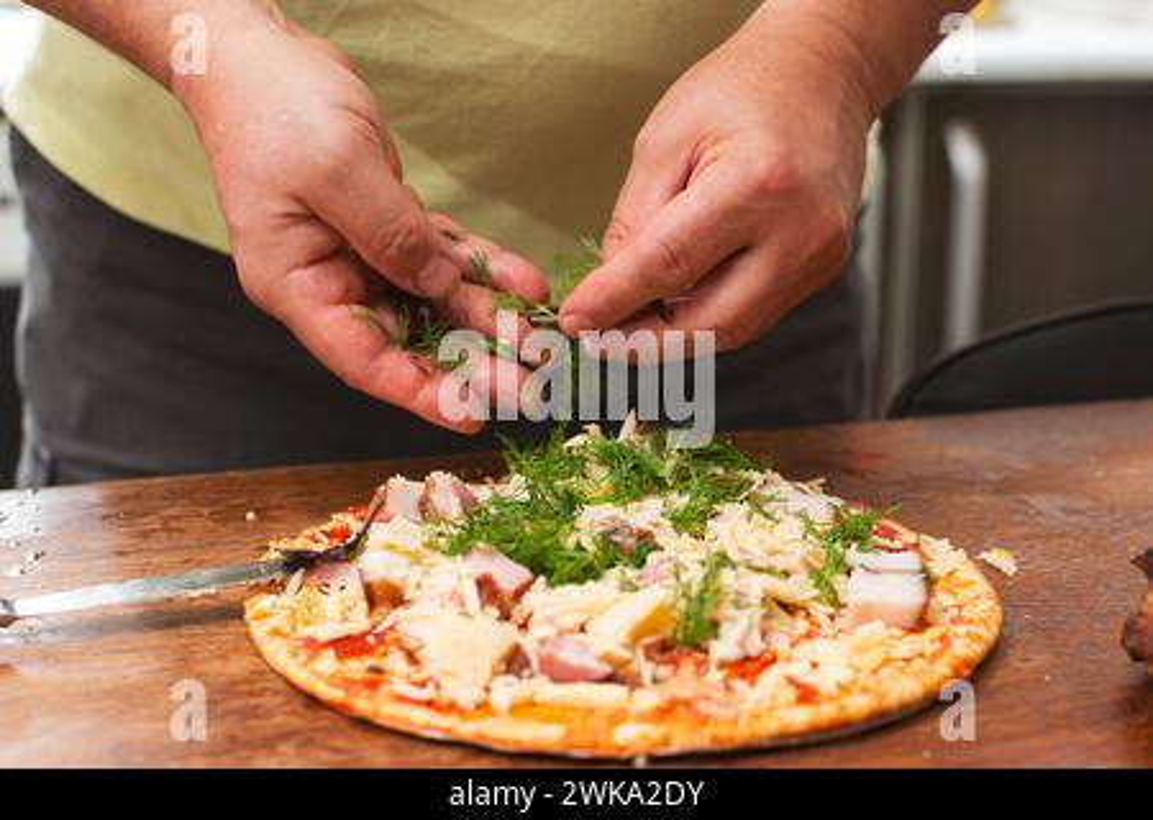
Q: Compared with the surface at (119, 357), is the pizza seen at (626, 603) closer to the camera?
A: yes
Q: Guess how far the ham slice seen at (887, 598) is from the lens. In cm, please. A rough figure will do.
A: 100
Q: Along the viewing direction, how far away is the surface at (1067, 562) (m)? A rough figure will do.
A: 1.11
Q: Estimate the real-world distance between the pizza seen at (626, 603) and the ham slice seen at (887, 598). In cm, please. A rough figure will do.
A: 11
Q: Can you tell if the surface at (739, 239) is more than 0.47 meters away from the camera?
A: yes
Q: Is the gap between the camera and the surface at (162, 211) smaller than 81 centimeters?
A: no
